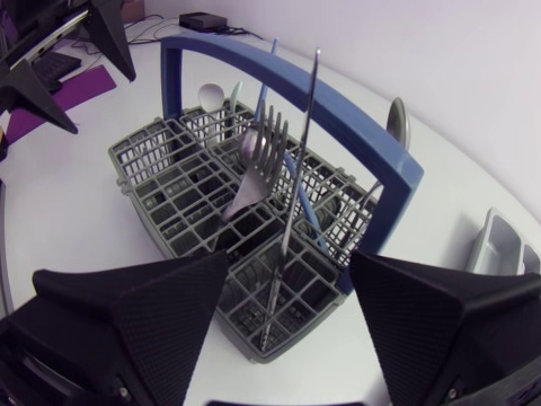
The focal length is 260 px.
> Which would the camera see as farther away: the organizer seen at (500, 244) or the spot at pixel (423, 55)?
The spot at pixel (423, 55)
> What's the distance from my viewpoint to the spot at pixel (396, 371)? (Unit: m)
~0.064 metres
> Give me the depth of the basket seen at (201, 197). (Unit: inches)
~7.1 inches
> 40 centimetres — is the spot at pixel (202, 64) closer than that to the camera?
No
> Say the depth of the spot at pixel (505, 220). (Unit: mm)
~284 millimetres
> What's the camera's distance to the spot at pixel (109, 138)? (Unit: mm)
~387 millimetres
